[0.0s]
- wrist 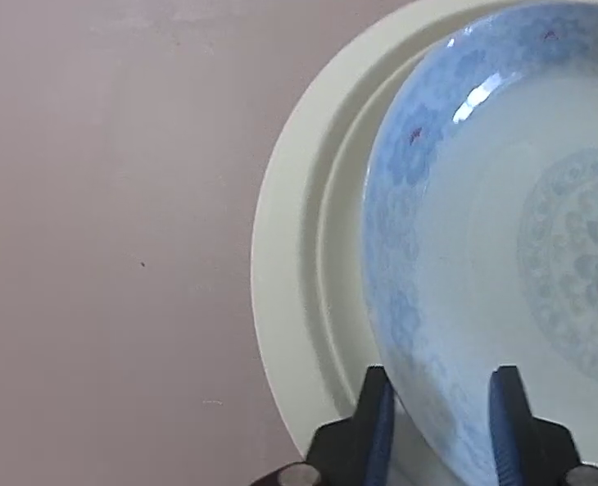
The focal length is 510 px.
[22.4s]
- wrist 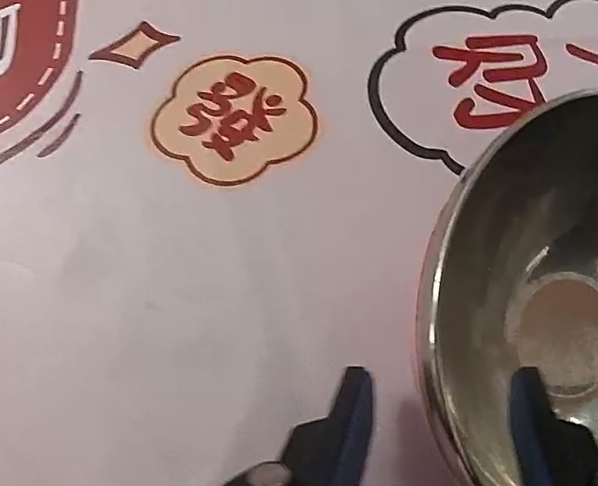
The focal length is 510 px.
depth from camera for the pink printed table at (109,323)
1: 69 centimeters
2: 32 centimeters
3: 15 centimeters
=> 3
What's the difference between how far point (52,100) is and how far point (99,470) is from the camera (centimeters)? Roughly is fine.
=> 3 centimeters.
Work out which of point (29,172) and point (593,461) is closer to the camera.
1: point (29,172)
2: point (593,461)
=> 2
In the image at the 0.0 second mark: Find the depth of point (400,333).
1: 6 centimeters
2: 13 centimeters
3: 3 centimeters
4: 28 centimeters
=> 2
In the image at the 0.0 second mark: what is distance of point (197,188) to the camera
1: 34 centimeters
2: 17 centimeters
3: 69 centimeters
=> 2
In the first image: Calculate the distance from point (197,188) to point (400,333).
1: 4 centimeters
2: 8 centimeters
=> 2
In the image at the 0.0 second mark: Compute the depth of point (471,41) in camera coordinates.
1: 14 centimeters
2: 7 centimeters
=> 1
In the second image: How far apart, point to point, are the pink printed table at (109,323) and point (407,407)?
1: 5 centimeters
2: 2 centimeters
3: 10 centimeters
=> 3
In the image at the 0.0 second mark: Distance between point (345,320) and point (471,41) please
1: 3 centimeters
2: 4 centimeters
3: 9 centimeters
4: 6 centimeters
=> 3
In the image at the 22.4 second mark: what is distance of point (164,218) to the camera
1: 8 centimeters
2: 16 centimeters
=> 2
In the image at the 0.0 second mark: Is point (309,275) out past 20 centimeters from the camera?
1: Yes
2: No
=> 2
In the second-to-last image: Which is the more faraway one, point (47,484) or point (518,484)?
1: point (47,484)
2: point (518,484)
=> 1
